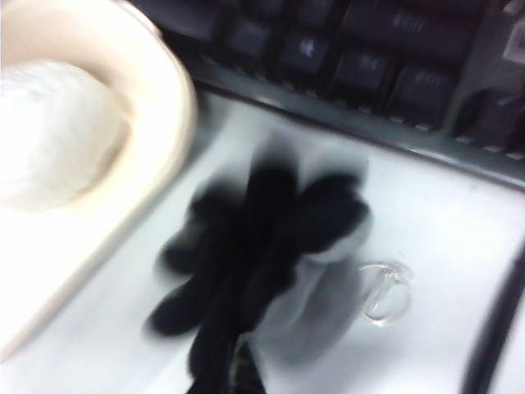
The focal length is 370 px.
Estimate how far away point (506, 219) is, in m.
0.162
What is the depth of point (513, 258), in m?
0.159
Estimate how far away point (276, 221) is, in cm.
17.0
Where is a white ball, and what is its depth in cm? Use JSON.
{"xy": [59, 115], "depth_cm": 15.1}
